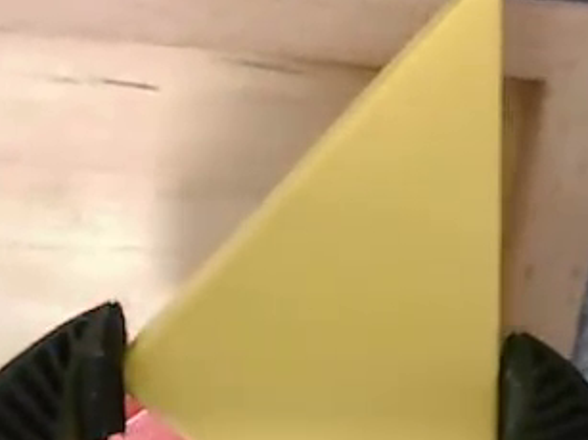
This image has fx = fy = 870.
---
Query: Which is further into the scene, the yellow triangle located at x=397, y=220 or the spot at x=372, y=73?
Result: The spot at x=372, y=73
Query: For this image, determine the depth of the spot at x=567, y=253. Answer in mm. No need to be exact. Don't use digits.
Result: One hundred twenty-nine millimetres
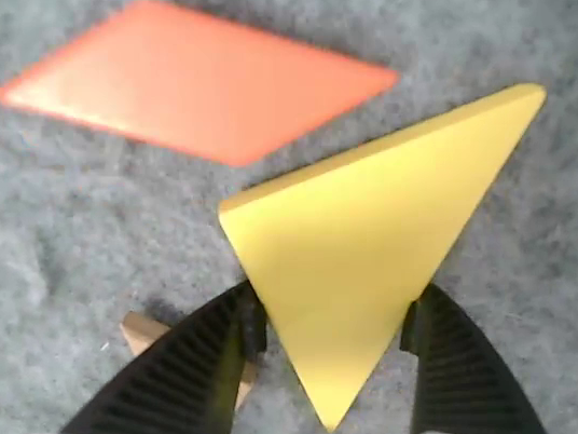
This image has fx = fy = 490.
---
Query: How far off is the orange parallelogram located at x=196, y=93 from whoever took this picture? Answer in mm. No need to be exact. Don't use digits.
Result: Ninety-three millimetres
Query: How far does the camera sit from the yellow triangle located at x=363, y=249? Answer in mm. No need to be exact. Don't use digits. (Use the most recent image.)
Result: One hundred nine millimetres
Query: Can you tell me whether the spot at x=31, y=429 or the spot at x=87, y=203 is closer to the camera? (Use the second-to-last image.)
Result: The spot at x=31, y=429
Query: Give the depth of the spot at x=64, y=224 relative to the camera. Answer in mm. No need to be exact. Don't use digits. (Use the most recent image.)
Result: One hundred sixteen millimetres
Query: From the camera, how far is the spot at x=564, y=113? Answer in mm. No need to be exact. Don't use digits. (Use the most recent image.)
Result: One hundred six millimetres
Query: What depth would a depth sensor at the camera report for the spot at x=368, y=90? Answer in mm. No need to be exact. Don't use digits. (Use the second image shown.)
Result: Ninety-four millimetres
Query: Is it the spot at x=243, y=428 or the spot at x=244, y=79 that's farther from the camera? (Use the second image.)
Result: The spot at x=243, y=428
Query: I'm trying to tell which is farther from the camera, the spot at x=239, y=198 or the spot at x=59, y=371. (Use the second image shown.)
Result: The spot at x=59, y=371
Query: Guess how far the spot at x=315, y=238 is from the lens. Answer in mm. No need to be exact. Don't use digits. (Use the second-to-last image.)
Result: One hundred nine millimetres
